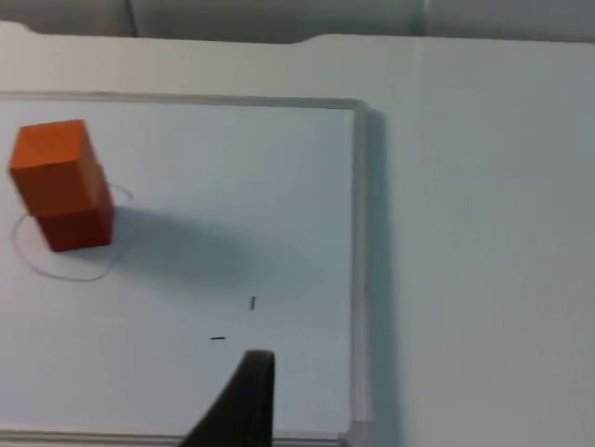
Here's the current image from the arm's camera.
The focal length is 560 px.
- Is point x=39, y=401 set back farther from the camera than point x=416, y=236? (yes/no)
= No.
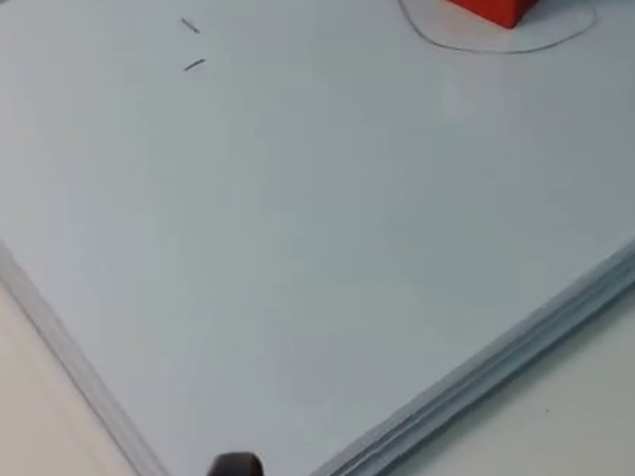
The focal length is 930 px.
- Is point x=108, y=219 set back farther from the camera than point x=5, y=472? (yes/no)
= Yes.
